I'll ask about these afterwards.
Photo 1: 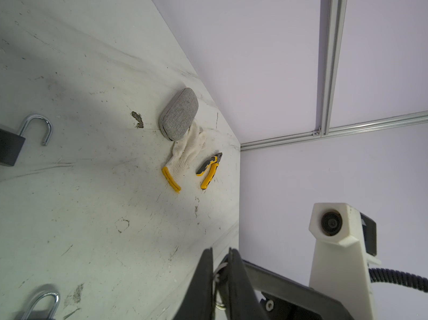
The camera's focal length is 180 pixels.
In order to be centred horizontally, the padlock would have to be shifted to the right.
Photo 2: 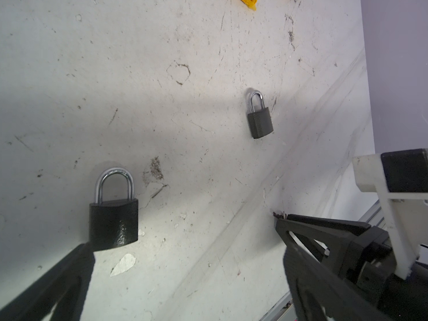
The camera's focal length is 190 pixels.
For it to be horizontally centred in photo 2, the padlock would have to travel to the right.
